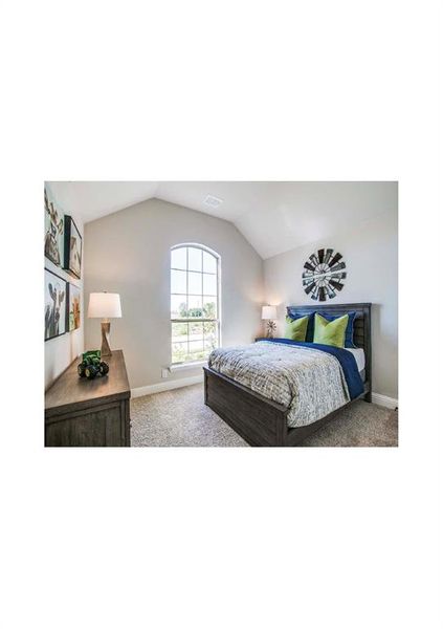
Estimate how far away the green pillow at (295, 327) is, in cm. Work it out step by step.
Opposite edges: (302, 316), (302, 341)
Actual size ~ 30.7 cm
Size in the image = 341 - 316 = 25 px
Focal length ~ 210 px
Depth = focal length * actual size / size in the image = 210 * 30.7 / 25 = 257.9 cm
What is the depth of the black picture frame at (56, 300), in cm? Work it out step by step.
Opposite edges: (48, 269), (48, 340)
Actual size ~ 37.4 cm
Size in the image = 340 - 269 = 71 px
Depth = focal length * actual size / size in the image = 210 * 37.4 / 71 = 110.6 cm
